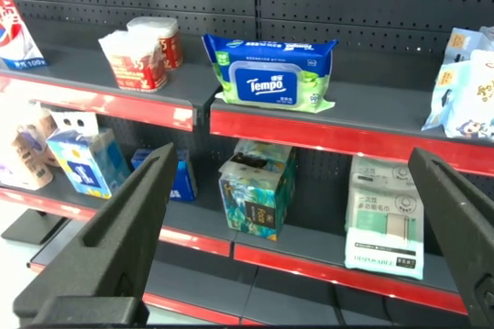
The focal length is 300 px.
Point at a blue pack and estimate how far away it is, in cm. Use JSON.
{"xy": [271, 73], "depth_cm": 44.0}
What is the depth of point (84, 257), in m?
0.075
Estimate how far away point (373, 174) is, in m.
0.787
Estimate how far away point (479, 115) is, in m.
0.401
